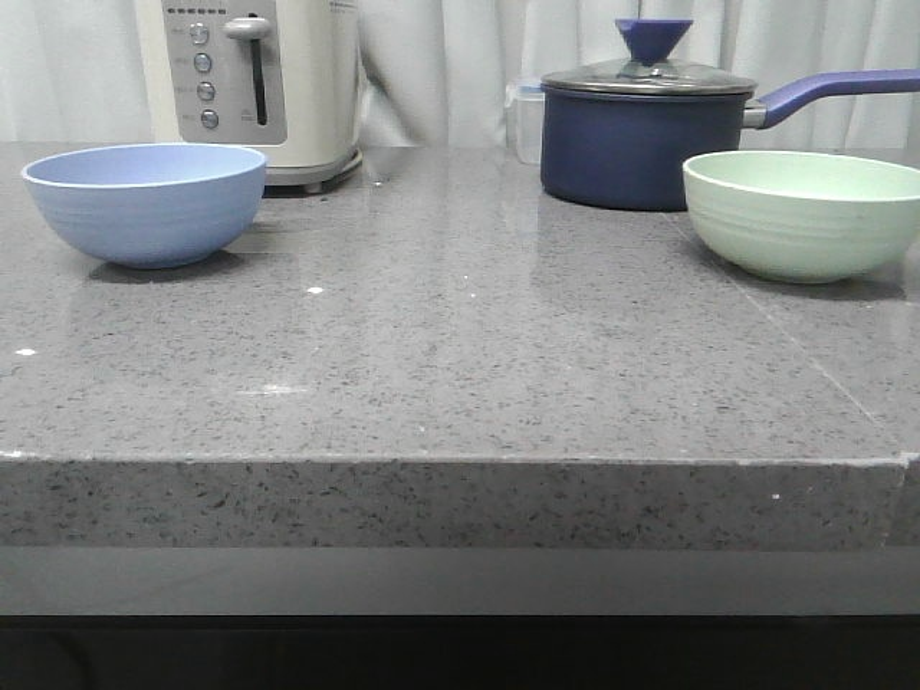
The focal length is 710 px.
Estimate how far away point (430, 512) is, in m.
0.252
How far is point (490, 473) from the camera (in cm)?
24.6
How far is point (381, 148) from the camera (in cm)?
88.9
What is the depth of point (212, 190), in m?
0.387
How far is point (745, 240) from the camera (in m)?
0.377
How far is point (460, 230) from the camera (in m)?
0.859
